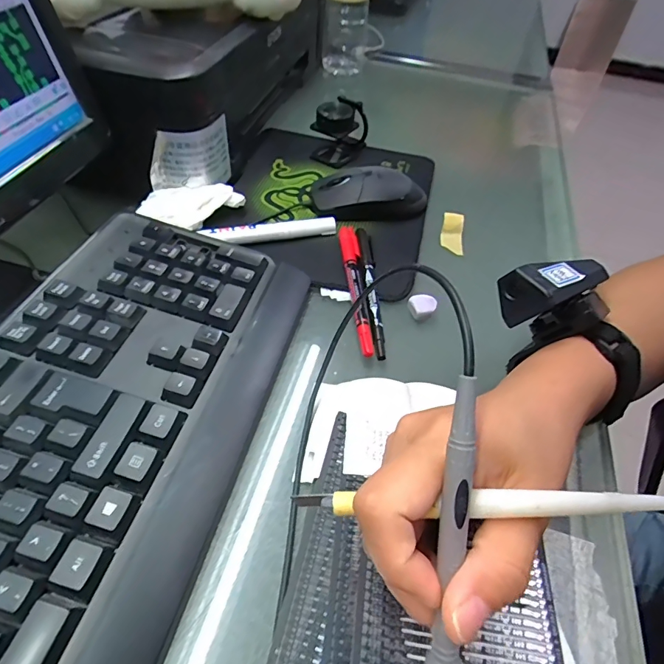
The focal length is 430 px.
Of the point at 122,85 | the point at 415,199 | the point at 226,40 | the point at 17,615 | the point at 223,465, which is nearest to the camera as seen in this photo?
the point at 17,615

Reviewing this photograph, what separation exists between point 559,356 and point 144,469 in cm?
22.6

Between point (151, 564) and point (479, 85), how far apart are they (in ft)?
2.757

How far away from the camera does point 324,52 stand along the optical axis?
26.23 inches

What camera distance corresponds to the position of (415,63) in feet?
2.621

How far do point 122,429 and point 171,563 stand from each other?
0.072 m

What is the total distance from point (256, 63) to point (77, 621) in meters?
0.467

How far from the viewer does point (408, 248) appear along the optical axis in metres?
0.394

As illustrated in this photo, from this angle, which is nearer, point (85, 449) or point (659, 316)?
point (85, 449)

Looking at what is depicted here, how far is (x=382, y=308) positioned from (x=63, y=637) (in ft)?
0.847

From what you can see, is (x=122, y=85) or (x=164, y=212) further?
(x=164, y=212)

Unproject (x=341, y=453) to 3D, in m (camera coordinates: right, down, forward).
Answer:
(0.006, 0.068, 0.243)

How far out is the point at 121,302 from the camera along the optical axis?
27.9 cm

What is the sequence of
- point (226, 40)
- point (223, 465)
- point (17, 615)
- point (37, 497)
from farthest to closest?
point (226, 40) > point (223, 465) > point (37, 497) > point (17, 615)

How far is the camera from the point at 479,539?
16.0 centimetres

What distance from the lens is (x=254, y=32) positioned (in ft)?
1.318

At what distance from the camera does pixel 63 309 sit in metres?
0.270

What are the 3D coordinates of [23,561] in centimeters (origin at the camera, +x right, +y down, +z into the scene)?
(-13.3, 9.9, 18.7)

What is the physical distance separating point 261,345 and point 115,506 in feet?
0.422

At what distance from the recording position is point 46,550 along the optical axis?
7.48 inches

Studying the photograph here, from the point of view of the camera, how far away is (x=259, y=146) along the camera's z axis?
514 mm

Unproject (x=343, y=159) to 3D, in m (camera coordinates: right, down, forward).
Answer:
(0.013, -0.198, 0.498)
